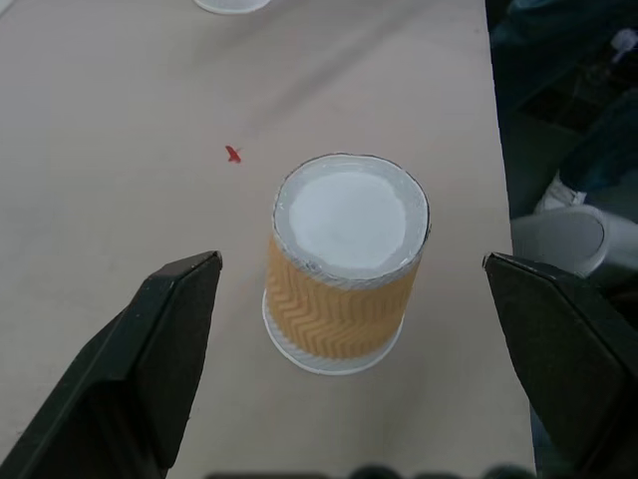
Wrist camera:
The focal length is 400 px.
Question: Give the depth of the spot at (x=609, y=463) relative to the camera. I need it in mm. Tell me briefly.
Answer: Somewhere near 62 mm.

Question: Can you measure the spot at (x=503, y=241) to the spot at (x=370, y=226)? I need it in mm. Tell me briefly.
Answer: That's roughly 121 mm.

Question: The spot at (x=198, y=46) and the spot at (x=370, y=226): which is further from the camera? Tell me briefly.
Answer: That would be the spot at (x=198, y=46).

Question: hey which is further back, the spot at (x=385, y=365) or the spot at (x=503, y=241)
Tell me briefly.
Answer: The spot at (x=503, y=241), it's more distant.

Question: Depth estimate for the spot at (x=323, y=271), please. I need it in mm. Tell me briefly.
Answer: Roughly 124 mm.

